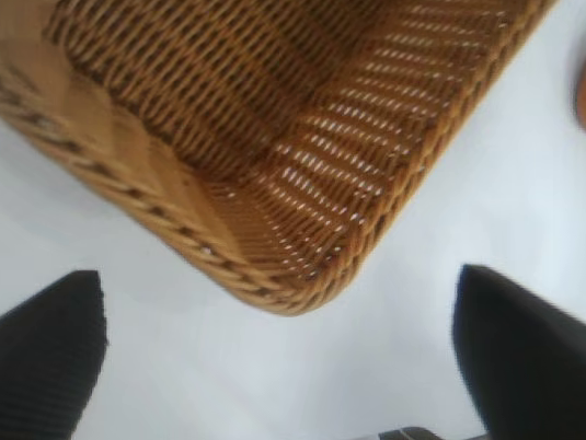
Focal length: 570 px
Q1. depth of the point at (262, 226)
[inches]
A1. 10.7

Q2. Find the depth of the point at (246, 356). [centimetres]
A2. 34.3

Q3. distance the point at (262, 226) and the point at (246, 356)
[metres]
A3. 0.107

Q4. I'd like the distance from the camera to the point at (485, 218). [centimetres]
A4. 42.4

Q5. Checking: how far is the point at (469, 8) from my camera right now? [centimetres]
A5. 28.8

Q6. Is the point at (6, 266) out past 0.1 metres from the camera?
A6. Yep.

